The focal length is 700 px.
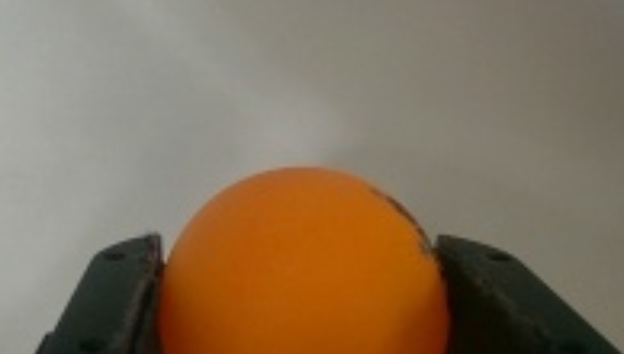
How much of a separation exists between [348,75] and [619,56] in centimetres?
9.0

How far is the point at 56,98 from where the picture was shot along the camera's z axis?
218 millimetres

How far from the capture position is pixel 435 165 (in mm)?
238

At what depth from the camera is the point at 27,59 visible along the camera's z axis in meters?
0.217

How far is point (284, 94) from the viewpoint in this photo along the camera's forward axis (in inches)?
8.84

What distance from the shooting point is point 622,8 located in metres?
0.247

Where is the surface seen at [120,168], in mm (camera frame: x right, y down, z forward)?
(-61, -3, 218)

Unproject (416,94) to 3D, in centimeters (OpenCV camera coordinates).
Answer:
(3.3, -2.6, 23.8)

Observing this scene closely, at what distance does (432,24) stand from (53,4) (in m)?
0.122

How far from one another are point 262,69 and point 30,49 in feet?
0.241

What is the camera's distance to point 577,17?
245 millimetres

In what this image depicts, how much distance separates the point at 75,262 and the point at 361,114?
4.12 inches

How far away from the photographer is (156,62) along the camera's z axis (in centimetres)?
22.1

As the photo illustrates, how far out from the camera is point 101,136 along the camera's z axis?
218 mm

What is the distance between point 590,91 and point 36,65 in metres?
0.180

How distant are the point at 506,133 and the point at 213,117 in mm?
97

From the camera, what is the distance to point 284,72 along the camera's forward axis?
8.96 inches

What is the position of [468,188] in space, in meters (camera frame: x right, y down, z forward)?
(0.051, 0.004, 0.238)
